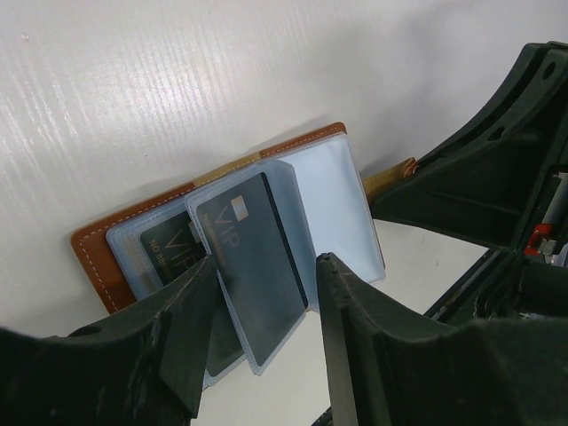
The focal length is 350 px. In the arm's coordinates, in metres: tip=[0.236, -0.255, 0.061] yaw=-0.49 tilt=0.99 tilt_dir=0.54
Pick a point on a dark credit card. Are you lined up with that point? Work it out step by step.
Dark credit card: pixel (241, 224)
Where the gripper would land, going straight down: (249, 255)
Gap right in the picture ≈ -0.003 m
Gap up in the picture ≈ 0.014 m
Picture right, in the arm's axes = (cos(yaw), sin(yaw)) = (cos(-0.49), sin(-0.49)) = (0.882, -0.471)
Picture up, in the arm's axes = (-sin(yaw), cos(yaw)) = (0.471, 0.882)
Move = gap right × picture right + gap up × picture up = -0.003 × (0.882, -0.471) + 0.014 × (0.471, 0.882) = (0.004, 0.014) m
New position = tip + move = (0.236, -0.255) + (0.004, 0.014) = (0.240, -0.241) m
Length of the move = √(0.004² + 0.014²) = 0.015 m
Lined up (within 0.02 m)? 0.015 < 0.02, so yes
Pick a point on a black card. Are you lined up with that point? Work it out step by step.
Black card: pixel (172, 248)
Where the gripper would land, going straight down: (249, 255)
Gap right in the picture ≈ -0.033 m
Gap up in the picture ≈ 0.005 m
Picture right, in the arm's axes = (cos(yaw), sin(yaw)) = (cos(-0.49), sin(-0.49)) = (0.882, -0.471)
Picture up, in the arm's axes = (-sin(yaw), cos(yaw)) = (0.471, 0.882)
Move = gap right × picture right + gap up × picture up = -0.033 × (0.882, -0.471) + 0.005 × (0.471, 0.882) = (-0.027, 0.020) m
New position = tip + move = (0.236, -0.255) + (-0.027, 0.020) = (0.209, -0.235) m
Length of the move = √((-0.027)² + 0.020²) = 0.034 m
Lined up (within 0.02 m)? 0.034 ≥ 0.02, so no
